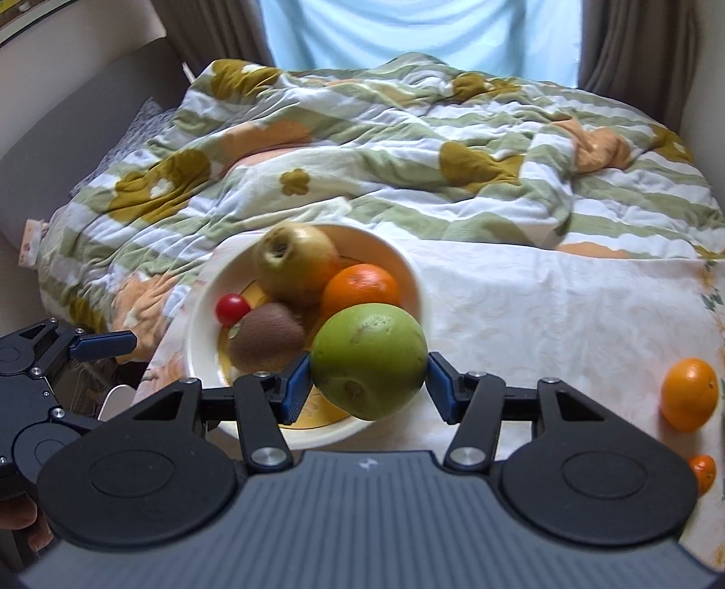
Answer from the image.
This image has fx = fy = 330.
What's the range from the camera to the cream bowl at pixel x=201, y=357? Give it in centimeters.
Approximately 24.5 centimeters

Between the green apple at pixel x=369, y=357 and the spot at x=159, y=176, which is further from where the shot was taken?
The spot at x=159, y=176

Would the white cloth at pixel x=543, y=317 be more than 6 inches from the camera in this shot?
Yes

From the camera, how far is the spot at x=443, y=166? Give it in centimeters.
Approximately 61.1 centimeters

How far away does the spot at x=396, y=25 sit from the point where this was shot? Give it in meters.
Approximately 1.060 meters

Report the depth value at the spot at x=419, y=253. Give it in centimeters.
Approximately 30.9 centimeters

